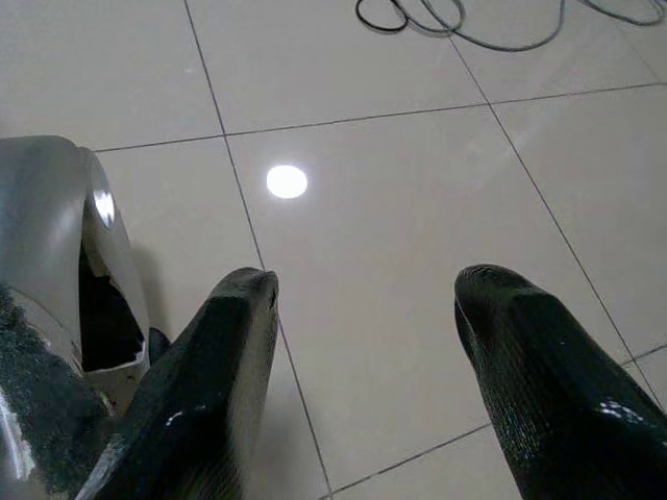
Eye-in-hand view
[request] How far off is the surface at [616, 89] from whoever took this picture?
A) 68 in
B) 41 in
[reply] B)
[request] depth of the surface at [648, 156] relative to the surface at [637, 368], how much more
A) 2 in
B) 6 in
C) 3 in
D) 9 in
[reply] D)
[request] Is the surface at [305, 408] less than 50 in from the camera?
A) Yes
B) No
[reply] A)
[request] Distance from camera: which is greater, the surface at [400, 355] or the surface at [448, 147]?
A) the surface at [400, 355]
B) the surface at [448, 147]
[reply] B)
